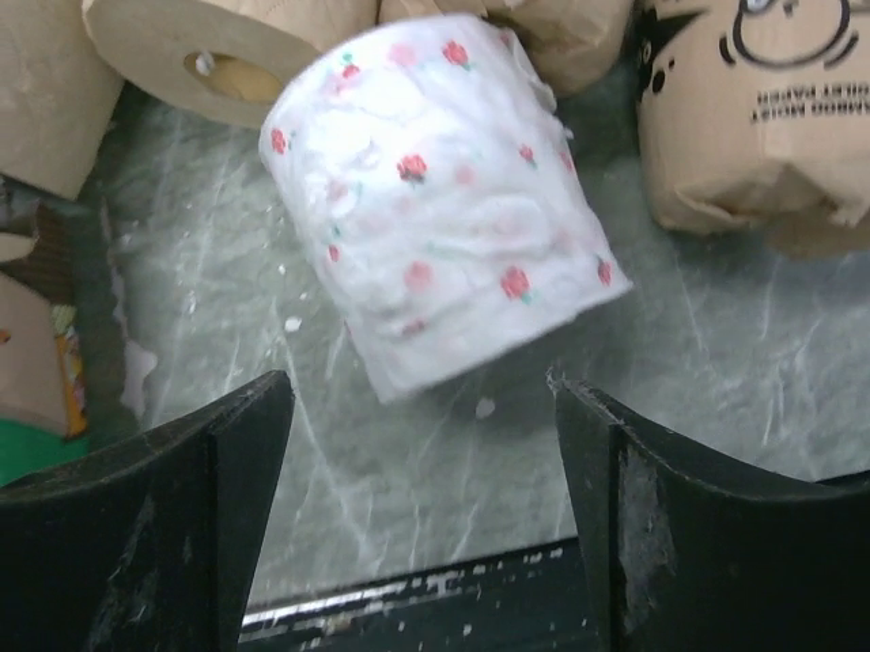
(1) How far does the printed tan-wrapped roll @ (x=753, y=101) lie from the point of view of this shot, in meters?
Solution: 0.187
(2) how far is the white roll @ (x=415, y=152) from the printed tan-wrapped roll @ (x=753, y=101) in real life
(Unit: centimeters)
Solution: 12.2
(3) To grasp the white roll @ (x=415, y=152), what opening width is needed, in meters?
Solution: 0.108
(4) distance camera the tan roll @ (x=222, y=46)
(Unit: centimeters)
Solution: 19.4
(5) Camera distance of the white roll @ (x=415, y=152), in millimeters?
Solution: 173
